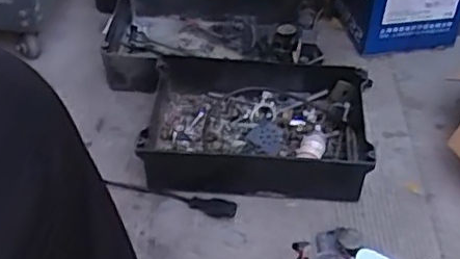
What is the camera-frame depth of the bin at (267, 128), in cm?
98.4
